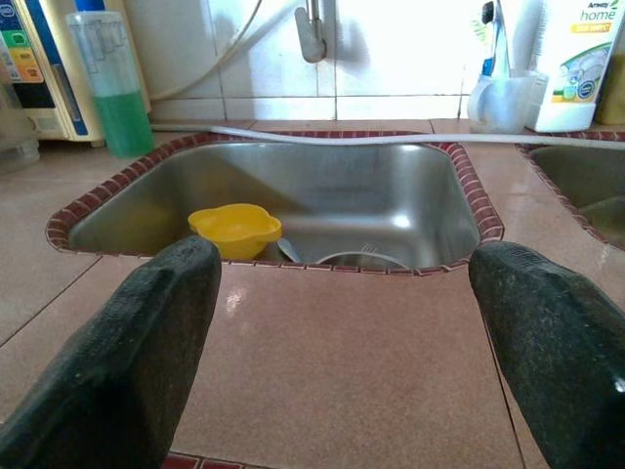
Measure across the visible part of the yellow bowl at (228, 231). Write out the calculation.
True span ≈ 12.9 cm
Opposite edges: (193, 231), (280, 231)
Apparent span = 280 − 193 = 87 px
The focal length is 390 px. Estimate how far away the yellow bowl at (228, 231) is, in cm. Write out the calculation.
Depth = focal length × true span ÷ apparent span = 390 × 12.9 ÷ 87 = 57.8 cm
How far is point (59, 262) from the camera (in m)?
0.31
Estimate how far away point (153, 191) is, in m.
0.53
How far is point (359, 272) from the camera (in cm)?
27.6
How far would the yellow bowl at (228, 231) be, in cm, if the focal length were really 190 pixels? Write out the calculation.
Depth = focal length × true span ÷ apparent span = 190 × 12.9 ÷ 87 = 28.2 cm
